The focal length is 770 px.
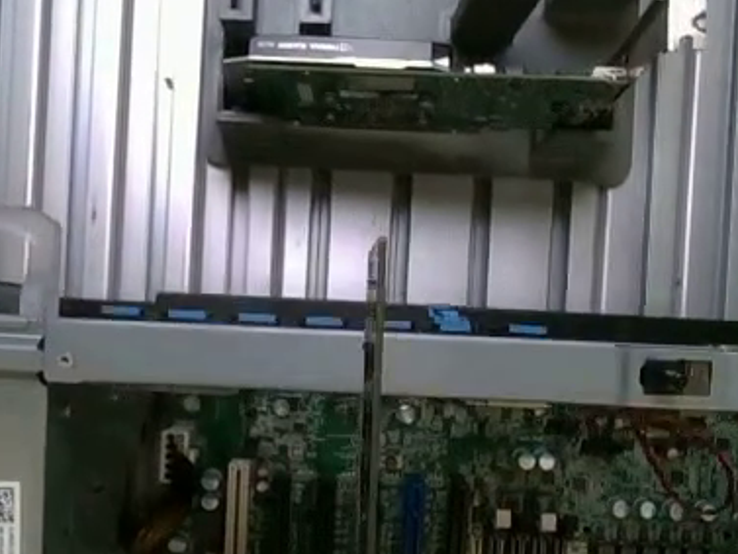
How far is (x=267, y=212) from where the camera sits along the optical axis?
382 millimetres

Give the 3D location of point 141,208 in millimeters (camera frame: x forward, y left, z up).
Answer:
(376, 112, 34)

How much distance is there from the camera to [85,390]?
0.781 feet

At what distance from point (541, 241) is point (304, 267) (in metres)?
0.117

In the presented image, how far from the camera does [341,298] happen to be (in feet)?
1.248

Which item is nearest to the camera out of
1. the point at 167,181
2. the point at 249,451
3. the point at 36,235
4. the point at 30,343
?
the point at 30,343

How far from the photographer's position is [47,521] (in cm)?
20.6

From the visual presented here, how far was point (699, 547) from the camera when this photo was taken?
365 millimetres

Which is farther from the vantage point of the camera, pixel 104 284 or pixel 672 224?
pixel 672 224

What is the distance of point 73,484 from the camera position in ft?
0.748

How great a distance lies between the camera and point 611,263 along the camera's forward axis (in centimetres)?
39.3

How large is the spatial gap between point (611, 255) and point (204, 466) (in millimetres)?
223

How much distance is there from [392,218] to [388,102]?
2.66 inches

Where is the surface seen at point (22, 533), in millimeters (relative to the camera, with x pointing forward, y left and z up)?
(200, 96, -71)

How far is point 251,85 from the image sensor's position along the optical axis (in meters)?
0.323

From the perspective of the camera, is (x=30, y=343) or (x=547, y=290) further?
(x=547, y=290)

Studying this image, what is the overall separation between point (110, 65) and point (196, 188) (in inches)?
2.92
